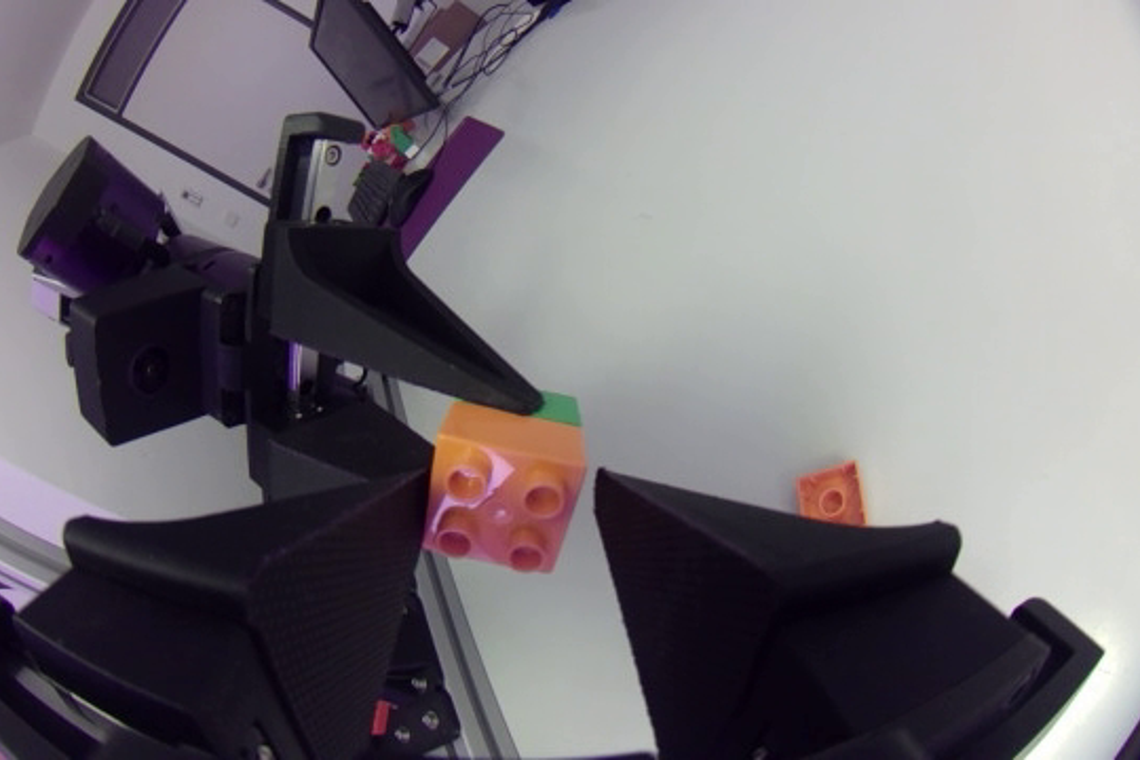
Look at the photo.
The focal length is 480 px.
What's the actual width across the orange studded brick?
about 0.031m
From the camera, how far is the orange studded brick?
about 0.097m
